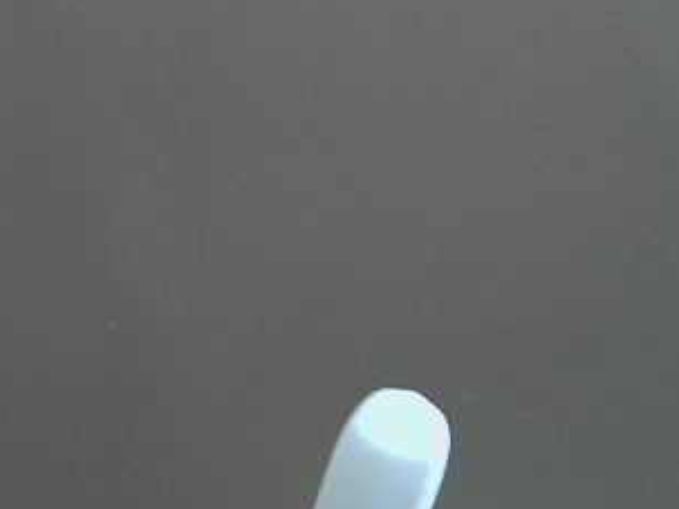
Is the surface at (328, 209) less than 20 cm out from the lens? Nope
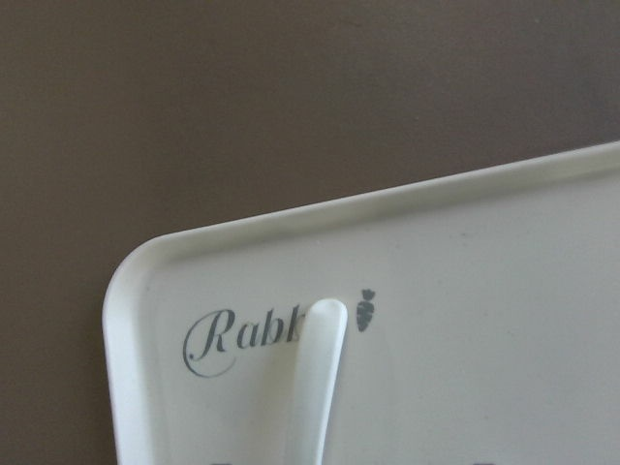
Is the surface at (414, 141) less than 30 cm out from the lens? Yep
